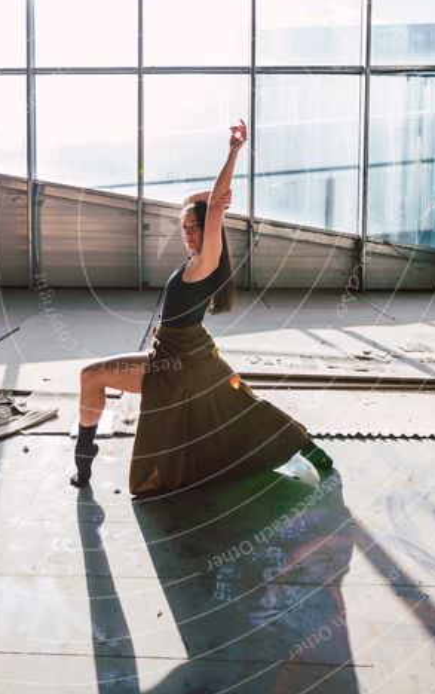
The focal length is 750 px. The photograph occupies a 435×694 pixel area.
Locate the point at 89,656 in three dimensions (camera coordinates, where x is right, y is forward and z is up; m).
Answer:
(-0.37, 2.26, -0.88)

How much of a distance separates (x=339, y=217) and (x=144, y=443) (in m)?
7.32

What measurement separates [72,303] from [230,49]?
3.93 m

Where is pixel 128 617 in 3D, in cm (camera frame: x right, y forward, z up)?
(-29, 247, -85)

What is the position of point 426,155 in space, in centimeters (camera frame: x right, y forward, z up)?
(275, 974, 252)

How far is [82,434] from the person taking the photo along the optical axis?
3617 millimetres

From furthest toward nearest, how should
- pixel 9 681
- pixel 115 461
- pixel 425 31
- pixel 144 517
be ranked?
pixel 425 31 → pixel 115 461 → pixel 144 517 → pixel 9 681

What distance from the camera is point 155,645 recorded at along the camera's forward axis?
233 cm

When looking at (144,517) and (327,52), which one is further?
(327,52)

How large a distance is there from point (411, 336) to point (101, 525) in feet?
14.8

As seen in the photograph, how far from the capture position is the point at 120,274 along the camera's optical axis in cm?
1010

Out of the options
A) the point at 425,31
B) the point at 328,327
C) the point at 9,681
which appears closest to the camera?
the point at 9,681

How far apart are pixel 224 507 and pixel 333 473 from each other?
2.21 ft

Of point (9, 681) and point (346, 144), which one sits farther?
point (346, 144)

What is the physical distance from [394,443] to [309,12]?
7.09 m

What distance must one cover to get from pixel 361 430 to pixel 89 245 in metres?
6.52

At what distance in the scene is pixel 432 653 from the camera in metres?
2.34

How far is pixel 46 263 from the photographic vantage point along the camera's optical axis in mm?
10132

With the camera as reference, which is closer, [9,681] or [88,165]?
[9,681]

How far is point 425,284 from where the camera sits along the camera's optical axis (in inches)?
396

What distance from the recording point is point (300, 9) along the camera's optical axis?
30.6ft

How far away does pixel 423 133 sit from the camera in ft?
31.9

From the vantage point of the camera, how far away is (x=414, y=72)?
9501 millimetres
